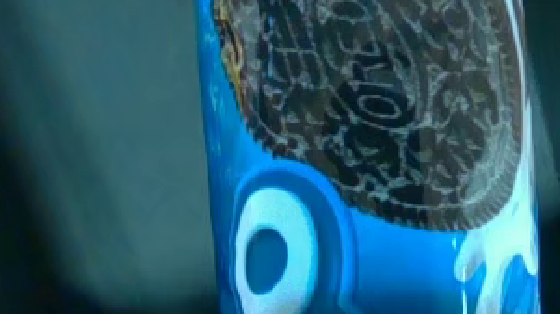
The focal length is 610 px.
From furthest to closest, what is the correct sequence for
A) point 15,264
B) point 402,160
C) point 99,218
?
point 99,218 > point 15,264 > point 402,160

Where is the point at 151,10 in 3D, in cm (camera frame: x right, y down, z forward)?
(-4.1, -4.9, 21.7)

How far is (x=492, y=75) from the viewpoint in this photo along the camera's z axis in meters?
0.069

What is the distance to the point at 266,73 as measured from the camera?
0.071 meters

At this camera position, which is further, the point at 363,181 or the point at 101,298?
the point at 101,298

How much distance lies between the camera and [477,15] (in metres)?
0.069

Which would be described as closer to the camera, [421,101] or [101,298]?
[421,101]

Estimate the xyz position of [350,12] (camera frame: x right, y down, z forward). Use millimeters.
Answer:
(8, -16, 68)

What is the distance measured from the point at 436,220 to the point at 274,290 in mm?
20

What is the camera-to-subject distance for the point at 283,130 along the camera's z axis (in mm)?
70

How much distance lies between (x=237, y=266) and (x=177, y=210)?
154 mm

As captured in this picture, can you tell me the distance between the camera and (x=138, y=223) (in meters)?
0.224

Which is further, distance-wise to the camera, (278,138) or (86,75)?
(86,75)

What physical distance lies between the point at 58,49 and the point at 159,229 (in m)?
0.068

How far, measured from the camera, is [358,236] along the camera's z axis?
0.214ft

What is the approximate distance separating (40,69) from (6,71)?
0.010 meters

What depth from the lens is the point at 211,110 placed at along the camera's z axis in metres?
0.078

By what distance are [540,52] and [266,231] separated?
0.172 metres

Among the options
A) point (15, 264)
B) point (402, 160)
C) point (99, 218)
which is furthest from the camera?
point (99, 218)

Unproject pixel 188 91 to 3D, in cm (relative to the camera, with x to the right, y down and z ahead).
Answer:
(-3.0, -2.2, 22.0)

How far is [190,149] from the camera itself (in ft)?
0.728

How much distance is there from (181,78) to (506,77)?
16.2 centimetres

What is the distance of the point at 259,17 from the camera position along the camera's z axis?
0.072 m
